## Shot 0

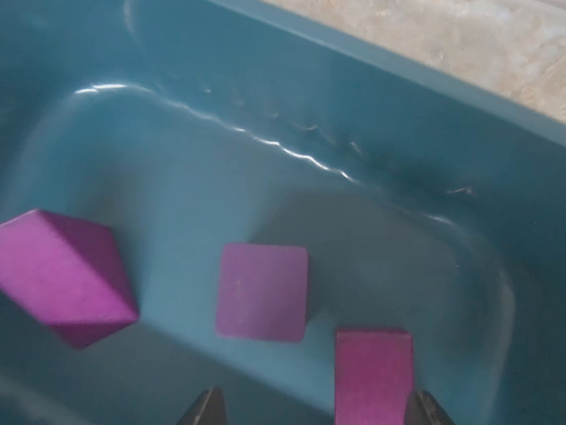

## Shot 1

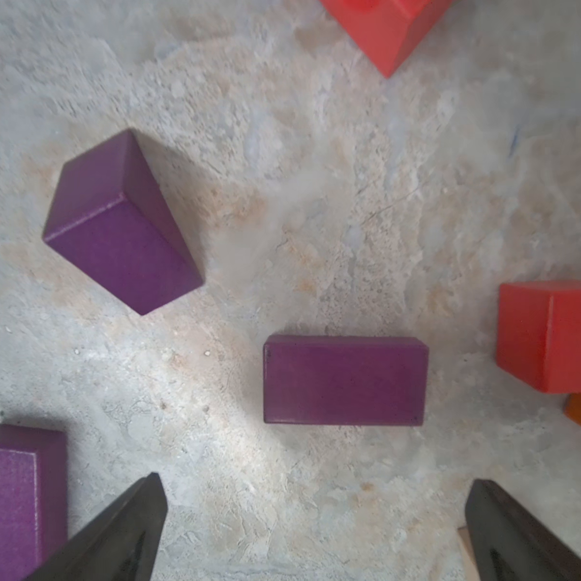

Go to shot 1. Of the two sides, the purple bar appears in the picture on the left.
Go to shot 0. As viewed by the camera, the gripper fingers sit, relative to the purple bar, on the left.
